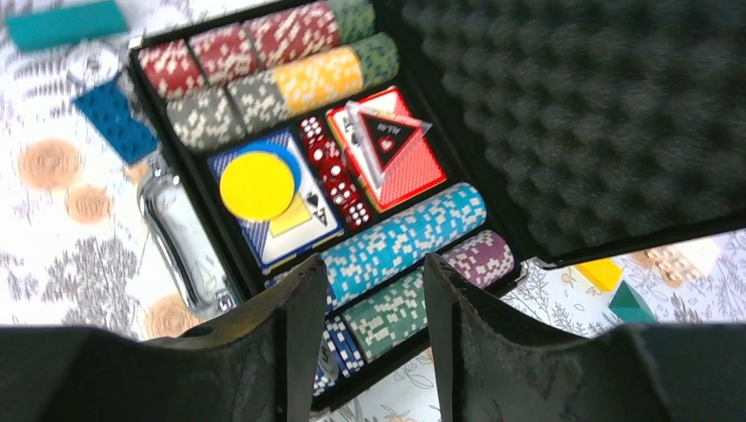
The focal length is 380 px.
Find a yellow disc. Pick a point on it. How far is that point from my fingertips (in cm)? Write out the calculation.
Where the fingertips would meet: at (374, 262), depth: about 14.9 cm
Yellow disc: at (256, 185), depth: about 26.5 cm
Forward = object depth - fingertip depth = 26.5 - 14.9 = 11.6 cm
Right of the fingertips: about -8.3 cm
Down from the fingertips: about -3.9 cm
Distance = sqrt(forward^2 + right^2 + down^2) = sqrt(11.6^2 + (-8.3)^2 + (-3.9)^2) = 14.8 cm
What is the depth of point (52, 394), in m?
0.030
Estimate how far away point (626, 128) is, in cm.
21.9
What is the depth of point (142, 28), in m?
0.312
